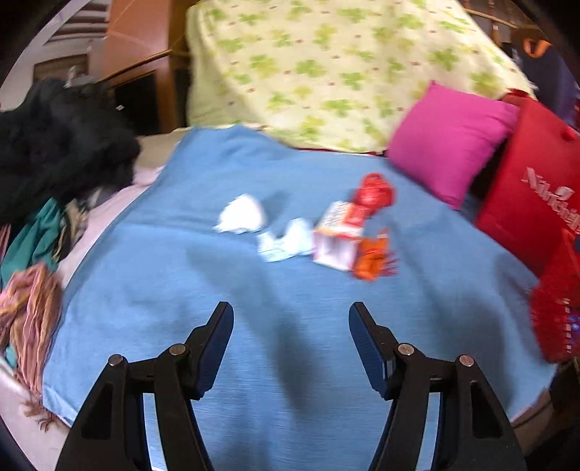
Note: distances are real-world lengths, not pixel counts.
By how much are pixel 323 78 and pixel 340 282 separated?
36.41 inches

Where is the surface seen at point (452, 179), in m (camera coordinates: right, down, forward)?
(0.391, -0.167, 0.408)

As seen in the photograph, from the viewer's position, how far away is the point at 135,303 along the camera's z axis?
218mm

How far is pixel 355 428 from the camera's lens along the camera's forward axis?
0.414ft

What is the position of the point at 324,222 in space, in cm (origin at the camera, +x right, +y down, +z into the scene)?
(4.3, -3.1, 26.2)

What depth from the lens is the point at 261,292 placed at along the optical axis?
24.2cm

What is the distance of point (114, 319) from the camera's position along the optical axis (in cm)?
19.8

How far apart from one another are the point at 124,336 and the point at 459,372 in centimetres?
28.6

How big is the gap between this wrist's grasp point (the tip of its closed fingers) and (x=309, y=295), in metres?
0.115

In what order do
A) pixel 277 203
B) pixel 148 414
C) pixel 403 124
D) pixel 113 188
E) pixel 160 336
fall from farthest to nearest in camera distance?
pixel 403 124 > pixel 113 188 > pixel 277 203 > pixel 160 336 > pixel 148 414

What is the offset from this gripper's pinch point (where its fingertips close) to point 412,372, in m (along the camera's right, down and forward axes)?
(0.043, 0.008, -0.071)

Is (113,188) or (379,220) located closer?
(379,220)

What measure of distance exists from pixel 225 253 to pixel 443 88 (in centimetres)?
80.1

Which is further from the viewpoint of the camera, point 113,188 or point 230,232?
point 113,188

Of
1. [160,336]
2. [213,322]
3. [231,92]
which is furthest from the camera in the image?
[231,92]

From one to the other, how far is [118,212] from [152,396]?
1.339 ft

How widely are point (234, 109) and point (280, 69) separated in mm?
278

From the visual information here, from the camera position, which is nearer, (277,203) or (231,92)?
(277,203)

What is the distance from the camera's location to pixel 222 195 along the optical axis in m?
0.414

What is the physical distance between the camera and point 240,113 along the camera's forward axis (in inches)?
32.49

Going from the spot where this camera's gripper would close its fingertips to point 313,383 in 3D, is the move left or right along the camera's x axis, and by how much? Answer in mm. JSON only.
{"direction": "right", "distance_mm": 21}

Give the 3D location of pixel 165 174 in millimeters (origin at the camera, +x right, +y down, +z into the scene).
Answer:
(-323, -194, 497)

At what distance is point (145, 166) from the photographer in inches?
22.17

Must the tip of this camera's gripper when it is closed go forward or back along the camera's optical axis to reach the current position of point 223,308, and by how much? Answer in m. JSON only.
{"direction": "back", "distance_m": 0.026}

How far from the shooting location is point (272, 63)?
2.311 feet

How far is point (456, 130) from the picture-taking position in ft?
1.222

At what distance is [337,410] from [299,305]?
0.117 meters
